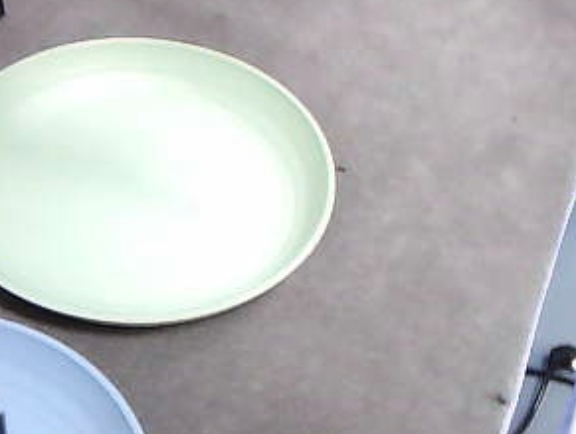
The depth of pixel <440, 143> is 21.0 in.
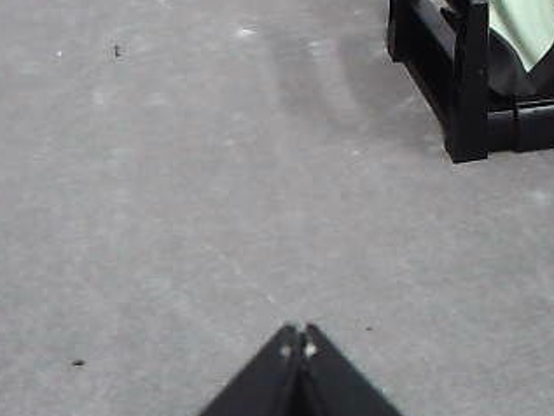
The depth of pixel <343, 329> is 10.9 in.
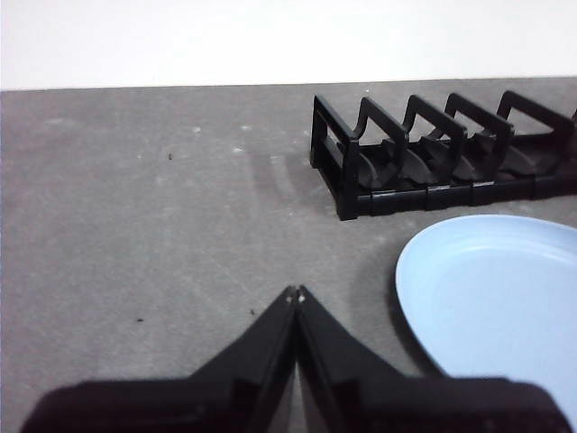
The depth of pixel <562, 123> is 15.5 in.
